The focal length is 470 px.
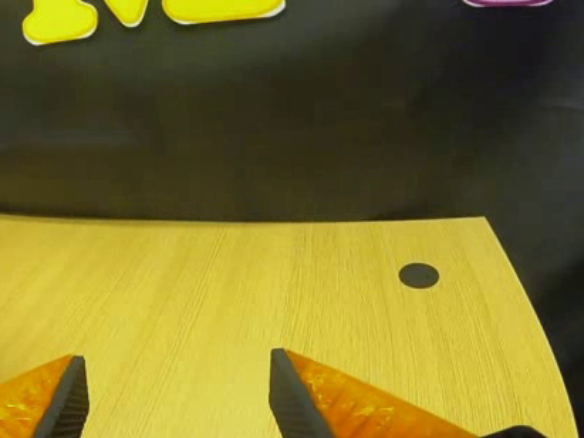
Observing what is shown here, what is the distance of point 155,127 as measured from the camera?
586mm

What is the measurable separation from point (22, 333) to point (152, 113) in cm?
37.3

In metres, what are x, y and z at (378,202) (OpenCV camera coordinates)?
(0.132, -0.025, 0.680)

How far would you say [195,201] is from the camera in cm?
68.6

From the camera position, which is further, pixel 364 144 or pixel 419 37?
pixel 364 144

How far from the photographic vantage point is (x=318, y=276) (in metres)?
0.602

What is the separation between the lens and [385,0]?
47.6 cm

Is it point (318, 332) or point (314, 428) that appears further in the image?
point (318, 332)

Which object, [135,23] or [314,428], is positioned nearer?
[314,428]

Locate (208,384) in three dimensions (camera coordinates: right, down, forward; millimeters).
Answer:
(-77, 198, 443)

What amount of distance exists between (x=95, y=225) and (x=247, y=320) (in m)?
0.352

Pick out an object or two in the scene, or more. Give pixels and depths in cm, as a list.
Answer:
- wooden table (191, 302): 55.7 cm

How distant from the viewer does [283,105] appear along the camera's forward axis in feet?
1.858

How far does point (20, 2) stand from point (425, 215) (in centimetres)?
69.1

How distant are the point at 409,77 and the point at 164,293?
44.2 centimetres

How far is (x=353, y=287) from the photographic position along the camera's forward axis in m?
0.579

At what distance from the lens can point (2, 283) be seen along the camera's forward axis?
22.03 inches

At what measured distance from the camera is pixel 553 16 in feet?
1.592
